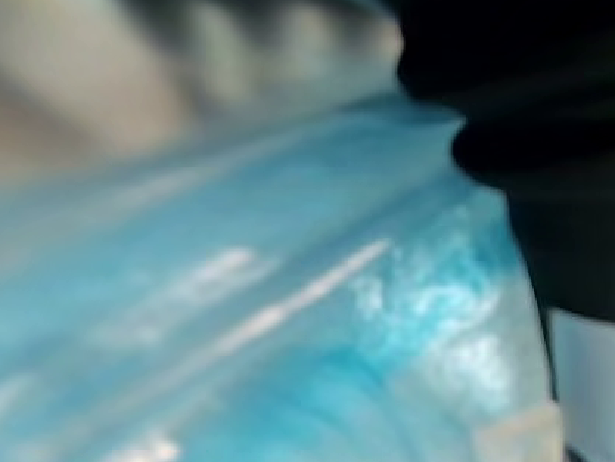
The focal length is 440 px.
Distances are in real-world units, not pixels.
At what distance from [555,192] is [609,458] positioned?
5.5cm

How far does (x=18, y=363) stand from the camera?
0.125 metres

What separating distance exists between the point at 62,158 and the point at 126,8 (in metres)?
0.046

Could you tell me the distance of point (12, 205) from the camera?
125mm

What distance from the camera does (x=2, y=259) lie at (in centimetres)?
12.6

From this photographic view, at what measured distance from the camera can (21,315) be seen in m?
0.127

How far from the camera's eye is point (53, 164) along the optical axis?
12.8 cm

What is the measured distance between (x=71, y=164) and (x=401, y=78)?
103 millimetres

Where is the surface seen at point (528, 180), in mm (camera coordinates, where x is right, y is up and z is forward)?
(33, 7, 66)

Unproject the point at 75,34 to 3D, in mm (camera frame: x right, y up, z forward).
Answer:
(-66, 56, 131)

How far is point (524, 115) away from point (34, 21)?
0.133 m

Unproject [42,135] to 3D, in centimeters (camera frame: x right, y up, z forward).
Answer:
(-7.5, 2.7, 12.9)

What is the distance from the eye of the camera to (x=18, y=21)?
0.128 m

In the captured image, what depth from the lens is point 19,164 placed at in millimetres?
126

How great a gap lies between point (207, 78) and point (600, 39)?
0.355 ft

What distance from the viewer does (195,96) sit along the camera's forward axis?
0.135 m

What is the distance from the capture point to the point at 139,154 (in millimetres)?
133
